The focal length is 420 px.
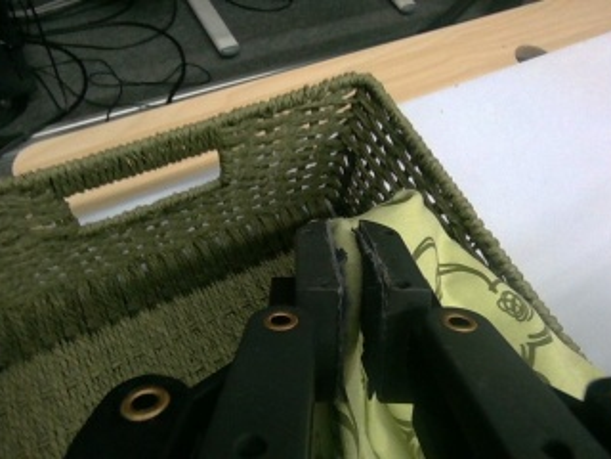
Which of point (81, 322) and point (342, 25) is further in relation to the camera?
point (342, 25)

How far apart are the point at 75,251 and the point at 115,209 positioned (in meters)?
0.09

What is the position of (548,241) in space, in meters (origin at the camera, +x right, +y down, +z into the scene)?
(0.202, 0.010, 0.340)

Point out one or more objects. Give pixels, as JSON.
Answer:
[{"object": "pale green patterned cloth", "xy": [464, 287]}]

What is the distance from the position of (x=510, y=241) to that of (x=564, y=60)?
0.876ft

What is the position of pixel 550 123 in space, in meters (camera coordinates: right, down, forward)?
(0.244, -0.106, 0.409)

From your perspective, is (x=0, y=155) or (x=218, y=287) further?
(x=0, y=155)

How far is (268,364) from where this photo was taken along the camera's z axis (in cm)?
6.3

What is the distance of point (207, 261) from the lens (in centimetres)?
28.5

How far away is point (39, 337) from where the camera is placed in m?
0.25

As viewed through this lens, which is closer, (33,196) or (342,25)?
(33,196)

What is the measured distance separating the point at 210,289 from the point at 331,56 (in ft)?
4.37

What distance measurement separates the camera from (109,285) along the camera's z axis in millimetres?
268

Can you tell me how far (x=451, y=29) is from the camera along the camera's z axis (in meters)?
0.50

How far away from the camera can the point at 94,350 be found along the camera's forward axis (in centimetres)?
25.4

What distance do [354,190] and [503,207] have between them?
0.15 metres

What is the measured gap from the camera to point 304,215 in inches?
12.38

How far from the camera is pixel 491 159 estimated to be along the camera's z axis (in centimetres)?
37.7
